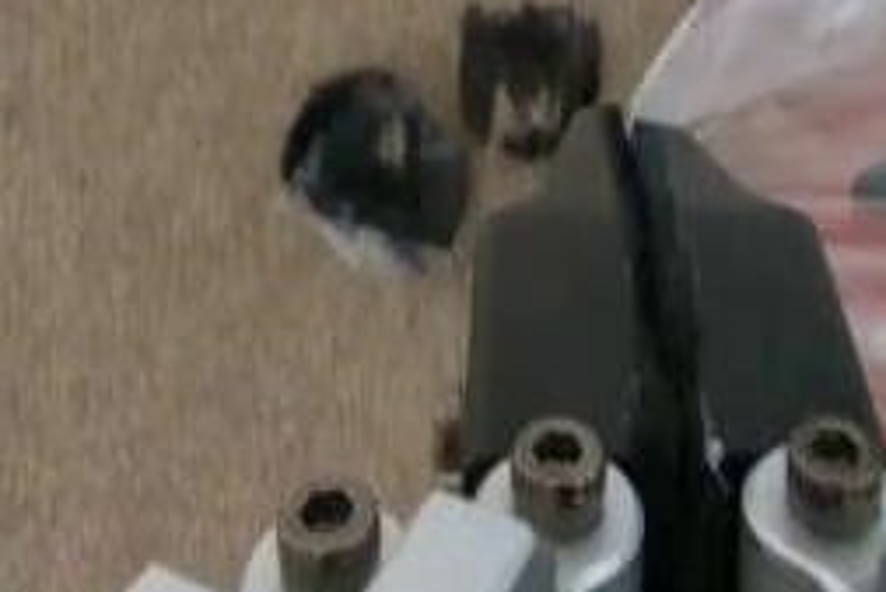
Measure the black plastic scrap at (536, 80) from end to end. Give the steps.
True size ≈ 6.3 cm
Opposite edges: (460, 80), (600, 80)
Apparent size = 600 − 460 = 140 px
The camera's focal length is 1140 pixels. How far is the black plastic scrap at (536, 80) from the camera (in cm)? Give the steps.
Distance = focal length × true size ÷ apparent size = 1140 × 6.3 ÷ 140 = 51.3 cm
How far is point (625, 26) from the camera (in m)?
0.518
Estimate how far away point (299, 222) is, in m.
0.451
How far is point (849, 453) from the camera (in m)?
0.092
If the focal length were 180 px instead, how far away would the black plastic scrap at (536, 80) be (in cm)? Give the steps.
Distance = focal length × true size ÷ apparent size = 180 × 6.3 ÷ 140 = 8.1 cm
